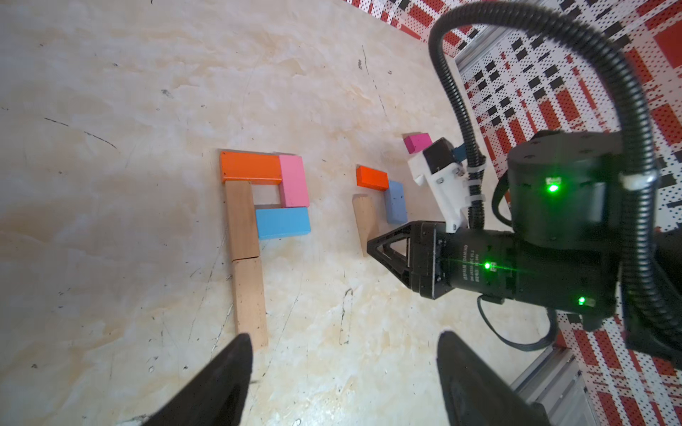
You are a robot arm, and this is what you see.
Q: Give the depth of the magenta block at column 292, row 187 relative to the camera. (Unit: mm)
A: 273 millimeters
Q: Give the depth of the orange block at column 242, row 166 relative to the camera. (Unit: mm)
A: 250 millimeters
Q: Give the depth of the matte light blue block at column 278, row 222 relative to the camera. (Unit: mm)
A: 253 millimeters
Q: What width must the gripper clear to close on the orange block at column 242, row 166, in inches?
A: 1.2 inches
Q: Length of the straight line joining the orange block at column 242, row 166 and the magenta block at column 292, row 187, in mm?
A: 55 millimeters
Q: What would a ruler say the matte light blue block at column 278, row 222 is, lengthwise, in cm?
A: 5.6 centimeters
